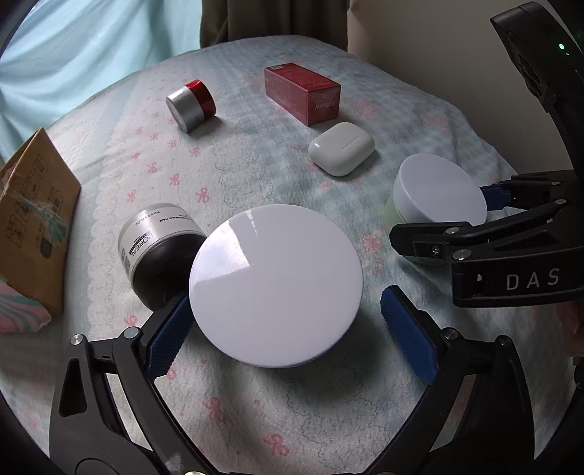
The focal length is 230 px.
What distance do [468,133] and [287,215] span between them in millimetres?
302

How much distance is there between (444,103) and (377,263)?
0.336 m

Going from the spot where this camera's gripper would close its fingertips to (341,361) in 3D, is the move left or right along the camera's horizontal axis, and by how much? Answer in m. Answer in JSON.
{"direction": "right", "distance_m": 0.025}

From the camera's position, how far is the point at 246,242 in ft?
0.257

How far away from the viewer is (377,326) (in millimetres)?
101

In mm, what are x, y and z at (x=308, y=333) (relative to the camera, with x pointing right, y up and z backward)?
(5, -32, -62)

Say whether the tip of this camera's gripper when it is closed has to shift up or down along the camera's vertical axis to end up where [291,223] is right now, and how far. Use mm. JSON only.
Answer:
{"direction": "up", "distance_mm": 36}

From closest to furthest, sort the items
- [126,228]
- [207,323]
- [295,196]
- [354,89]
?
[207,323] < [126,228] < [295,196] < [354,89]

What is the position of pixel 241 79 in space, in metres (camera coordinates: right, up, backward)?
(-0.078, 0.225, -0.285)

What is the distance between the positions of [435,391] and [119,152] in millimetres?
310

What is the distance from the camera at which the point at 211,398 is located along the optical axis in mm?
82

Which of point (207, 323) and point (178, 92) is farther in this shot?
point (178, 92)

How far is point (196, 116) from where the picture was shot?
7.66 inches

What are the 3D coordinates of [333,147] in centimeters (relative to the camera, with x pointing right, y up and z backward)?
(3.2, 6.0, -16.1)

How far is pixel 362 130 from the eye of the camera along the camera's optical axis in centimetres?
17.2

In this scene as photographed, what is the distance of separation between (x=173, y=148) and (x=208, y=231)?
0.114m

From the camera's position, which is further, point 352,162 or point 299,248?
point 352,162

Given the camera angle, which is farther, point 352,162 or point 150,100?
point 150,100

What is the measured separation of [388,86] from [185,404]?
0.429 m

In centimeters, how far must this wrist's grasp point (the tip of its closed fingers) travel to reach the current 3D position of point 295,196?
5.9

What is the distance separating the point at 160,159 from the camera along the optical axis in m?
0.179

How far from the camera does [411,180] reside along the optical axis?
0.109 meters

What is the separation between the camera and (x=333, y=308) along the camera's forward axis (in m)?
0.065

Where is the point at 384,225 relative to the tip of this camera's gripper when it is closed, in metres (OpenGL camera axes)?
(0.060, 0.035, -0.005)

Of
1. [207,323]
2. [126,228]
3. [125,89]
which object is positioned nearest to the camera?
[207,323]

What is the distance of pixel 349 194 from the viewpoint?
151 millimetres

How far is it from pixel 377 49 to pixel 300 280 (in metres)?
0.698
